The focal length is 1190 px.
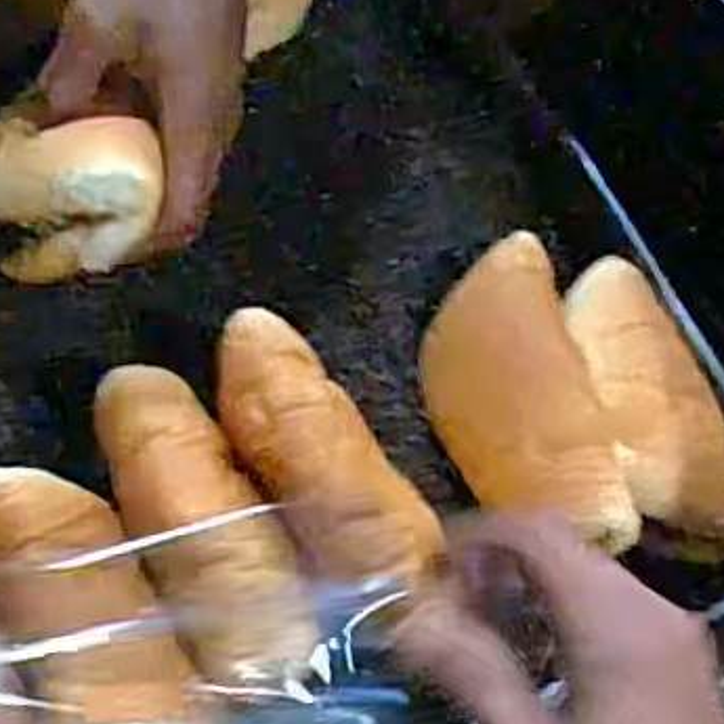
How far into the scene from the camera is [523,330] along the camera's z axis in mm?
530

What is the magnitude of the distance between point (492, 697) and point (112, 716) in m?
0.18

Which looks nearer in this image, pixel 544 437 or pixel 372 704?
pixel 372 704

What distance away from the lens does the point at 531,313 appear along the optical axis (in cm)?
53.3

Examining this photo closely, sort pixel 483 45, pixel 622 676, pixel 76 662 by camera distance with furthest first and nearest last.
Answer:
pixel 483 45
pixel 76 662
pixel 622 676

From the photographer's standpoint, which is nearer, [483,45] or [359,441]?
[359,441]

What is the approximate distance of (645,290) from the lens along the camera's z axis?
0.59 meters

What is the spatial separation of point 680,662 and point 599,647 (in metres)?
0.03

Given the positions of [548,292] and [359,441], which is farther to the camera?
[548,292]

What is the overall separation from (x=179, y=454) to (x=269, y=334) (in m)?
0.07

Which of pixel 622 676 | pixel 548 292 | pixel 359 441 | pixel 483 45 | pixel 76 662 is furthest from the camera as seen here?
pixel 483 45

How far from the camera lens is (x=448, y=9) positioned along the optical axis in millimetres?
707

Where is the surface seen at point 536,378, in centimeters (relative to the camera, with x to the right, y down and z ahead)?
(7.6, 0.7, 51.9)

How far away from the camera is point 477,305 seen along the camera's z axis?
21.45 inches

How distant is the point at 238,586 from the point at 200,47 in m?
0.22

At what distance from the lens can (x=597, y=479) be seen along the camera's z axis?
0.51 metres

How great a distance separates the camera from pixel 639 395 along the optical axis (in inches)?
21.30

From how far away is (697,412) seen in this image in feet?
1.78

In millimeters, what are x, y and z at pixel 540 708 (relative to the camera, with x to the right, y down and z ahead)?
(50, 97, 329)

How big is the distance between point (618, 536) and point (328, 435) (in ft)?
0.42

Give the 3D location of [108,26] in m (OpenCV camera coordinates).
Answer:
(-0.101, -0.133, 0.482)

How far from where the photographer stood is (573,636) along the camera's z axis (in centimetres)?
33.1

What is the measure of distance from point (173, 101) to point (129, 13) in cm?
3.7
